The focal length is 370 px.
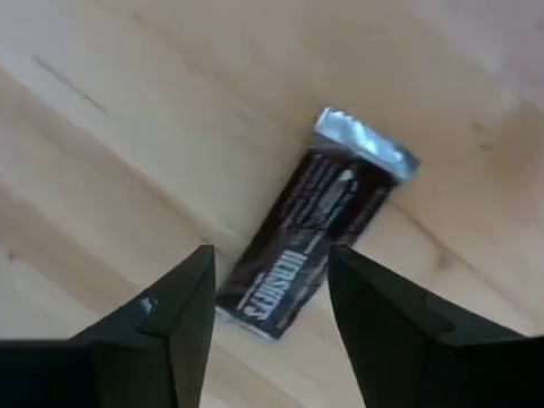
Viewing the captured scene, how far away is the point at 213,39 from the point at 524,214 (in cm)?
10.8

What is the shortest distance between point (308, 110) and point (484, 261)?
0.244 feet

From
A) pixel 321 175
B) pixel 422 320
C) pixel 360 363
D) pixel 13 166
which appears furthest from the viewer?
pixel 13 166

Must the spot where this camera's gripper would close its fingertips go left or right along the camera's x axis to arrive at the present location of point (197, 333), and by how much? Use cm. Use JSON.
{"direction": "left", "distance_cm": 1.8}

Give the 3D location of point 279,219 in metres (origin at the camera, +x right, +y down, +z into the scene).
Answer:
(0.002, 0.005, 0.119)

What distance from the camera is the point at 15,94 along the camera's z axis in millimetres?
130

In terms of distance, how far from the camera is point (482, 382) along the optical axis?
0.054 m

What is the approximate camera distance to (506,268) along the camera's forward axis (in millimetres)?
123

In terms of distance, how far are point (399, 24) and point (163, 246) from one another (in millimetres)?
109

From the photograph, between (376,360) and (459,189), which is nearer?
(376,360)

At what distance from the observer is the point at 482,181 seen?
0.375 ft

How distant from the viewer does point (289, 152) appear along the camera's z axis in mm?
121

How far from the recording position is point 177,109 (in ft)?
0.399

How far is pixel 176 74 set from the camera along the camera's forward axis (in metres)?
0.118

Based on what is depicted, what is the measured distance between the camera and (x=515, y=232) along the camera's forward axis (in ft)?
0.389

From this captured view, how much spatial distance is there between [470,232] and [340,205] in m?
0.043

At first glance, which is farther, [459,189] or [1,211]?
[1,211]

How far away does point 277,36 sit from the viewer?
10.9 centimetres

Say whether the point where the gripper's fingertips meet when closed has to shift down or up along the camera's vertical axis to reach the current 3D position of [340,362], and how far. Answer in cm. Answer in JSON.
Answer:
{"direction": "down", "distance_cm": 4.4}

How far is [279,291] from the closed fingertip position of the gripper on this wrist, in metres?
0.023

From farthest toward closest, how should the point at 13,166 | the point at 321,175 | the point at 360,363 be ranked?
1. the point at 13,166
2. the point at 321,175
3. the point at 360,363

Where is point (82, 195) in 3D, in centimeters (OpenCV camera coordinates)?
(-7.5, -0.3, 14.0)

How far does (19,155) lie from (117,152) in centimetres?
4.4

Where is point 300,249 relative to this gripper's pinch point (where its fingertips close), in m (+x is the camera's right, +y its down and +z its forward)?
(0.006, -0.003, 0.012)

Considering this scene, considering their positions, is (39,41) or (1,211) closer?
(39,41)

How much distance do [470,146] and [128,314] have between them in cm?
10.2

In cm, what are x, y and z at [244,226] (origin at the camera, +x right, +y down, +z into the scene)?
(-1.0, 0.8, 13.3)
